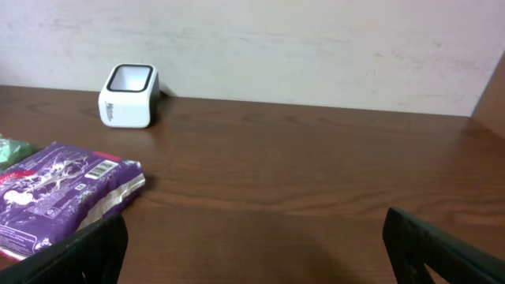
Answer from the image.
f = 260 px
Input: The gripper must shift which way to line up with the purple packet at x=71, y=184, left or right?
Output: From what I can see, left.
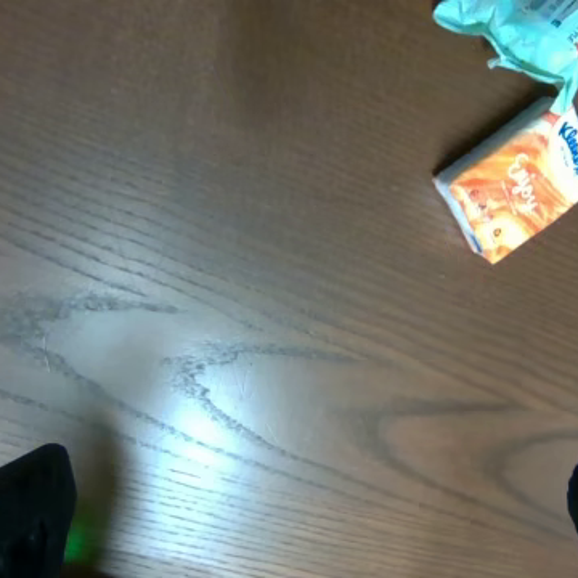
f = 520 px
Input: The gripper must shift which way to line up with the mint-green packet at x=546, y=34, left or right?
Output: From what I can see, right.
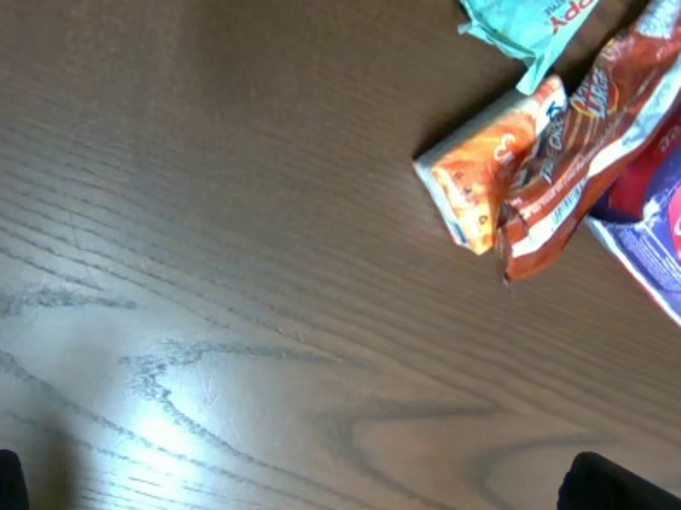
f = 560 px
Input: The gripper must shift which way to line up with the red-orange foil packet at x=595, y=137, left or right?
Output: From what I can see, right.
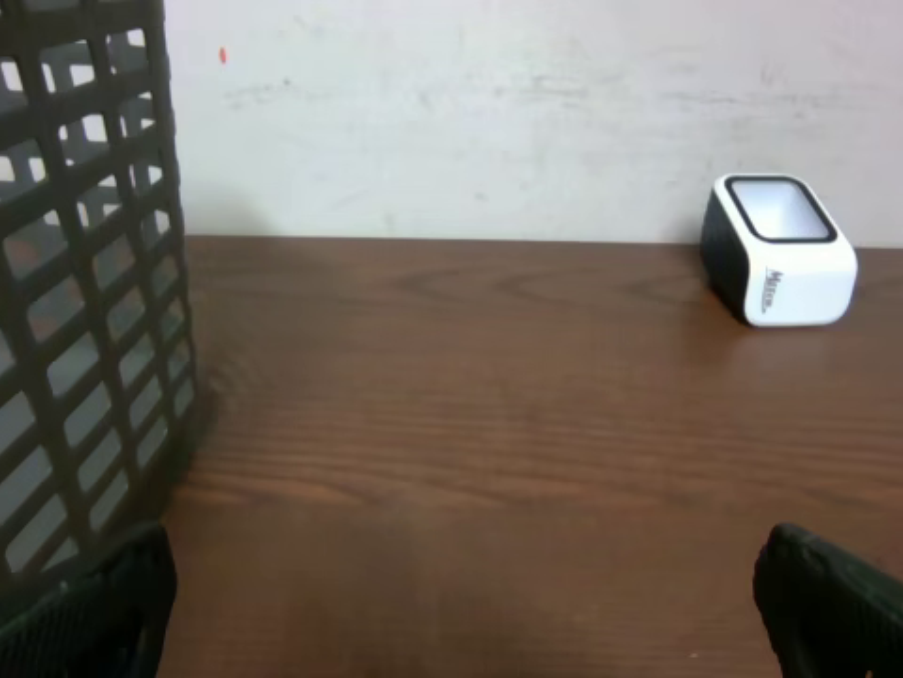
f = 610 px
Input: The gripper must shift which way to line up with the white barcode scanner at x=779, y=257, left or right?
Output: From what I can see, right.
